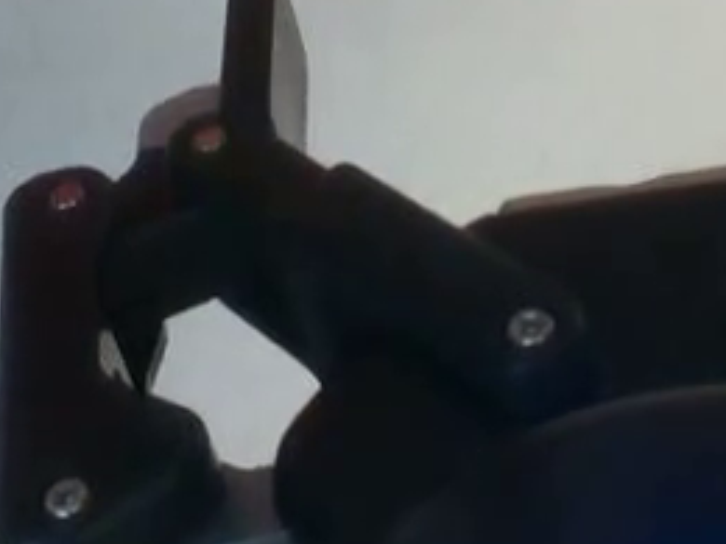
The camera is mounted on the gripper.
Question: is the camera less than 30 inches away from the spot at pixel column 629, row 154
A. Yes
B. No
Answer: A. Yes

Question: depth check: the spot at pixel column 565, row 112 vs the spot at pixel column 688, row 528, which is farther
A. the spot at pixel column 565, row 112
B. the spot at pixel column 688, row 528
Answer: A. the spot at pixel column 565, row 112

Question: Along the viewing direction, how far away is the spot at pixel column 428, row 40?
A. 16.4 inches
B. 35.5 inches
C. 3.5 inches
D. 7.6 inches
Answer: A. 16.4 inches

Question: What's the z-distance of the spot at pixel column 557, row 160 from the camera?
A. 37.2 inches
B. 17.8 inches
Answer: B. 17.8 inches

